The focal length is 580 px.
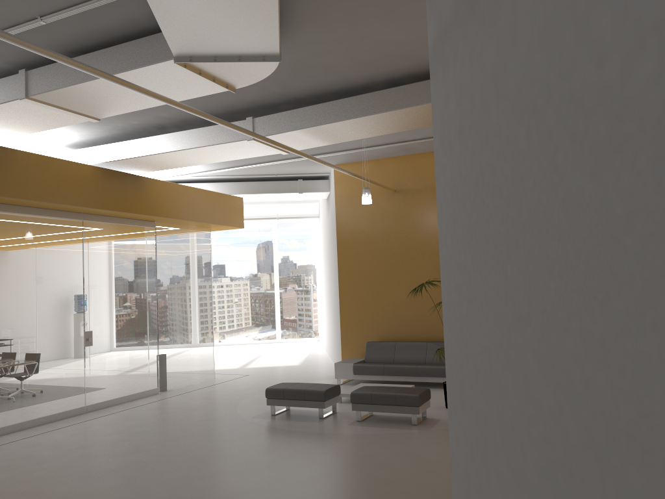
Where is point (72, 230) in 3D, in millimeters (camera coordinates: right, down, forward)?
(-4246, -313, 9401)

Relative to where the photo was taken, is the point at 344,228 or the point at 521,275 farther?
the point at 344,228

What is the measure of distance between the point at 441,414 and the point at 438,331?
3.20 metres

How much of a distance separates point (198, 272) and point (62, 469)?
6.17 meters

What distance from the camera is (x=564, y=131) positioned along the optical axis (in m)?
2.32

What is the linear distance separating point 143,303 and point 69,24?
619 cm

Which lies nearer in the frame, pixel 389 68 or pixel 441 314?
pixel 389 68

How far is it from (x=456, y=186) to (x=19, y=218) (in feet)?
23.8

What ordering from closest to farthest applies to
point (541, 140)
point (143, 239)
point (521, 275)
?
point (541, 140) < point (521, 275) < point (143, 239)

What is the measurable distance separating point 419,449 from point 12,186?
641 cm

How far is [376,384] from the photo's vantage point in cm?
1011

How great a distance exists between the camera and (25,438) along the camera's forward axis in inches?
309

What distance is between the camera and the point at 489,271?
322cm

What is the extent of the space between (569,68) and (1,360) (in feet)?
27.8

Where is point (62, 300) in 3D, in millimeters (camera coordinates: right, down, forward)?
(-4285, 810, 9146)

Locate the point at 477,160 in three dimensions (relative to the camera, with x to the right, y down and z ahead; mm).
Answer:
(844, -519, 3350)

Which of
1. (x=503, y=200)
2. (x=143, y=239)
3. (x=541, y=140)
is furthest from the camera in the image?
(x=143, y=239)

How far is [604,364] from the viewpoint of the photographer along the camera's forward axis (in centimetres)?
209

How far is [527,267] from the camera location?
272 centimetres

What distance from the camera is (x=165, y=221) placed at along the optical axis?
36.9 ft

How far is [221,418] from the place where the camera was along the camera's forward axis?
339 inches

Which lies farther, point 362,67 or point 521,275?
point 362,67

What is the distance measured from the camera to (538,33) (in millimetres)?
2522
